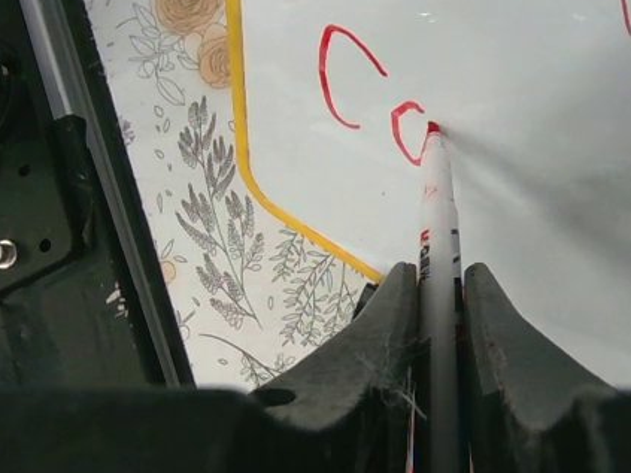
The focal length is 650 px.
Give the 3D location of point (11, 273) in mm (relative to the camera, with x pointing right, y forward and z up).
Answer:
(-140, 339, -17)

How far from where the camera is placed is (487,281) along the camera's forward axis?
5.00 inches

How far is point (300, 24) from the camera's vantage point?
0.640ft

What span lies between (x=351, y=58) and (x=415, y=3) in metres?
0.03

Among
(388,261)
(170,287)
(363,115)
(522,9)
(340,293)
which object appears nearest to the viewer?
(522,9)

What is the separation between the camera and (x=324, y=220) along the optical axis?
255 mm

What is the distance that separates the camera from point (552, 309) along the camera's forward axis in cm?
20.1

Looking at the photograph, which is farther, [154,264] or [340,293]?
[154,264]

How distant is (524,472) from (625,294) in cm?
14.9

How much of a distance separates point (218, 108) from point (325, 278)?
3.89 inches

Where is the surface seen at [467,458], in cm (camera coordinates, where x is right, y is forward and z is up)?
(2.3, 9.8, -3.4)

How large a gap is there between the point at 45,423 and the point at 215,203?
28.0 centimetres

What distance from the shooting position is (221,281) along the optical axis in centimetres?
30.8

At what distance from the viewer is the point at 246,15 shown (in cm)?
20.9

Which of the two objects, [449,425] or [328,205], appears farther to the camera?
[328,205]

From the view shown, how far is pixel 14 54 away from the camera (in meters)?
0.35

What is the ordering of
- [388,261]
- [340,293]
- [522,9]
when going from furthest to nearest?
[340,293] → [388,261] → [522,9]

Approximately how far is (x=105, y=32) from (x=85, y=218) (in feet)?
0.32

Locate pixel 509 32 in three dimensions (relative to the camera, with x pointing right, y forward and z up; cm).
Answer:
(4.7, 14.8, 4.9)

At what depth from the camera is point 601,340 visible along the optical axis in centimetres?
19.3

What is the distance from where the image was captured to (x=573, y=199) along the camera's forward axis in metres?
0.17

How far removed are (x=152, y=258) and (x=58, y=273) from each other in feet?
0.16

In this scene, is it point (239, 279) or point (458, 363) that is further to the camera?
point (239, 279)
